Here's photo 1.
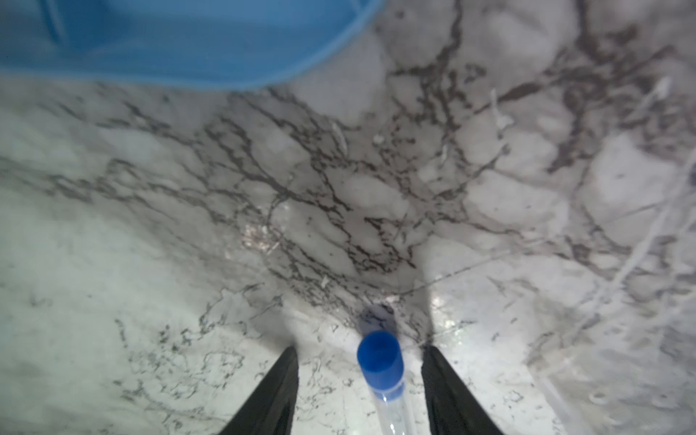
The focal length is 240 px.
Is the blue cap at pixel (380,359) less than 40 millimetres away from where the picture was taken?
no
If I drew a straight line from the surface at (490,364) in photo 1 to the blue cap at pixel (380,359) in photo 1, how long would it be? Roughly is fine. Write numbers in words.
fifty-two millimetres
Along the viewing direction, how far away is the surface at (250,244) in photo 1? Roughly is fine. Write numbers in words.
seventy-six millimetres
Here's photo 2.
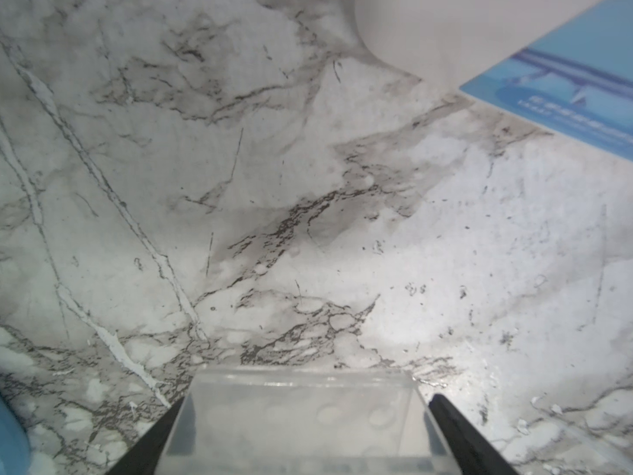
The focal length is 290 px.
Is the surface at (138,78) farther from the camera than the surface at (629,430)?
no
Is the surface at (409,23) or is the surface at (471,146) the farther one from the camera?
the surface at (471,146)
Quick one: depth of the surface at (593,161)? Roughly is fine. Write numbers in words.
one hundred thirty-four millimetres
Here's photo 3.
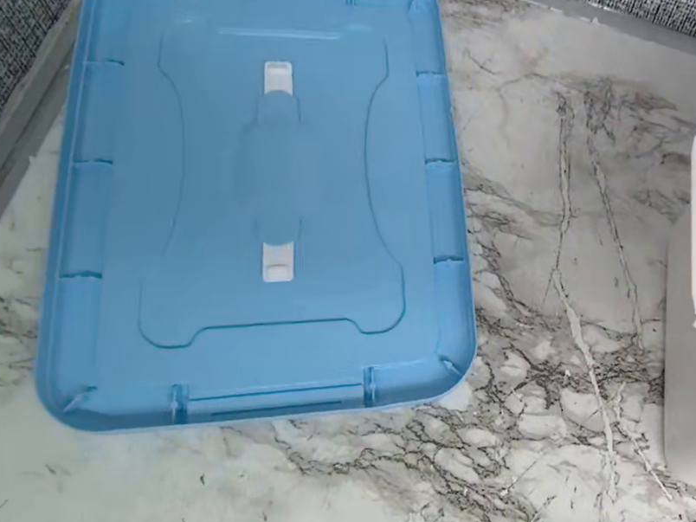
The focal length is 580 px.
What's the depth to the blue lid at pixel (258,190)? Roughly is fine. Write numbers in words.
four hundred thirty-five millimetres
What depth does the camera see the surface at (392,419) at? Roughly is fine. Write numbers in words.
three hundred sixty-nine millimetres
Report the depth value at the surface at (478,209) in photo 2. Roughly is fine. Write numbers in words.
one hundred thirty-eight millimetres
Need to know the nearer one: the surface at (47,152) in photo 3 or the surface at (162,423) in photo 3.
the surface at (162,423) in photo 3
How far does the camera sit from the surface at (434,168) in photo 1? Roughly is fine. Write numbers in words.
sixty-seven millimetres
